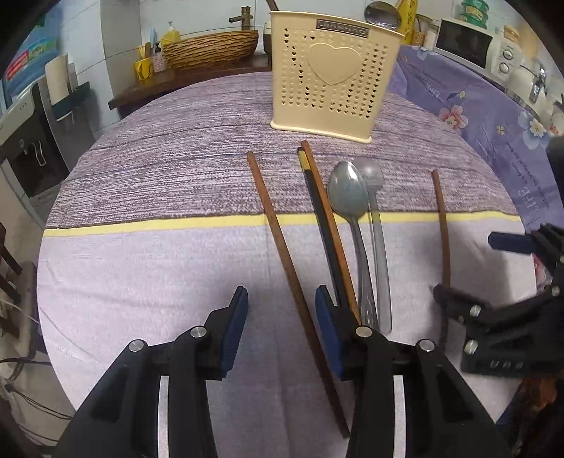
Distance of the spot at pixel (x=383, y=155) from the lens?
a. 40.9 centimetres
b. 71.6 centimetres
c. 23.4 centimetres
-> c.
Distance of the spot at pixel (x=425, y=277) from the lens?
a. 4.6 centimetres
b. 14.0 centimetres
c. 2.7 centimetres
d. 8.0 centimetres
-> b.
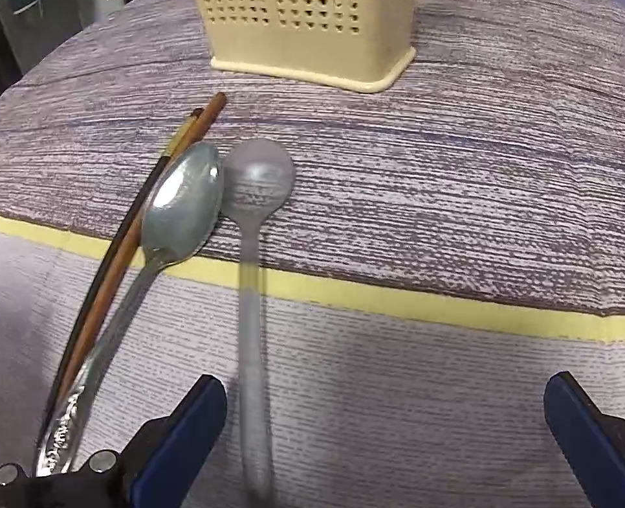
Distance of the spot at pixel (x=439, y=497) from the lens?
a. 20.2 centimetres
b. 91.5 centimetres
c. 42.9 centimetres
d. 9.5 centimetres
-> d.
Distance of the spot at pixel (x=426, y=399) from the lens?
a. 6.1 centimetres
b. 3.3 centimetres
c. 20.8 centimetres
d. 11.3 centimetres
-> d.
